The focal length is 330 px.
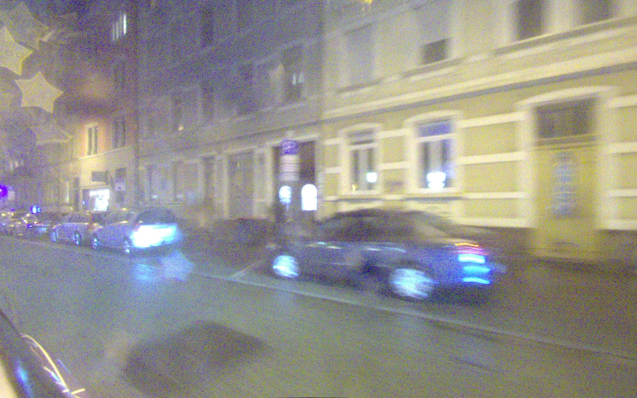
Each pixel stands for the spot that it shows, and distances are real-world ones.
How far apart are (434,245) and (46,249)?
15.5 meters

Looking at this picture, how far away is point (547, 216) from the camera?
8.00 m

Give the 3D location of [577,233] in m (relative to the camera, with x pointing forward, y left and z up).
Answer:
(7.67, -6.11, -0.81)

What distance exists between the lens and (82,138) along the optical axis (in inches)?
986

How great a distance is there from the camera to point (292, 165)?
37.7 ft

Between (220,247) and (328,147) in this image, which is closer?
(328,147)

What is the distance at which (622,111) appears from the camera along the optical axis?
23.2 ft

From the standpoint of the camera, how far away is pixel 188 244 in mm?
14359

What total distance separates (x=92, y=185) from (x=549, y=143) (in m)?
26.6

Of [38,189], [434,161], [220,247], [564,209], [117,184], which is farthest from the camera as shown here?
[38,189]

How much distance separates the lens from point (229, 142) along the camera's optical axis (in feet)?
47.7

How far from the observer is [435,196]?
932 centimetres

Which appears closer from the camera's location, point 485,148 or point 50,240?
point 485,148

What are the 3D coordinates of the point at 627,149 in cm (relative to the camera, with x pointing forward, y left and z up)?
(698, -662, 99)

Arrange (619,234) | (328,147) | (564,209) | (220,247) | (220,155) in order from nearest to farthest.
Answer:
(619,234) → (564,209) → (328,147) → (220,247) → (220,155)

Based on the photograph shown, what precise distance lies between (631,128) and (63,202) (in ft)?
112

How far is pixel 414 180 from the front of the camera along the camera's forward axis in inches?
384

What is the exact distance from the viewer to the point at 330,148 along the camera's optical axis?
11.4 meters

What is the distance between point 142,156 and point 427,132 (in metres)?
16.1

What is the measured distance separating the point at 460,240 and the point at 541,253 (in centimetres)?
464

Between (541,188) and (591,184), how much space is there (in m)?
0.94

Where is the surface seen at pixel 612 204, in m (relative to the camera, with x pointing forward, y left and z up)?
(7.11, -6.41, -0.13)

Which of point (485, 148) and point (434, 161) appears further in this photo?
point (434, 161)
